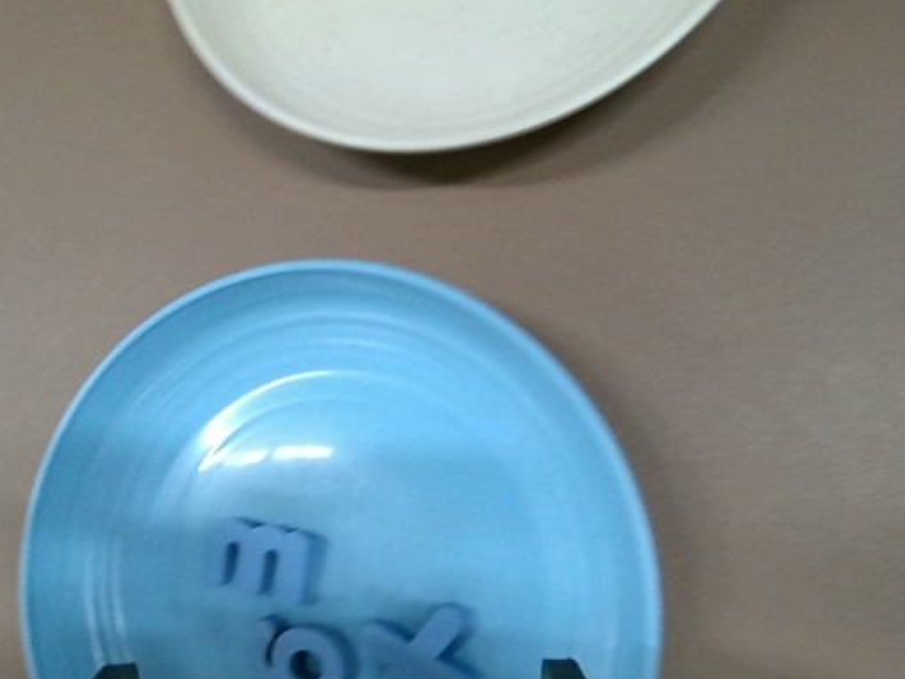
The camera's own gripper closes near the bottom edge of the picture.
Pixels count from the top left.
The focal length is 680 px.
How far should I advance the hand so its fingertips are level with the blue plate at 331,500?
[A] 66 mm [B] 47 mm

A

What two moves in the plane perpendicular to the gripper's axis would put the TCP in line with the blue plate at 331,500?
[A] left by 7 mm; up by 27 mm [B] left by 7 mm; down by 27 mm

A

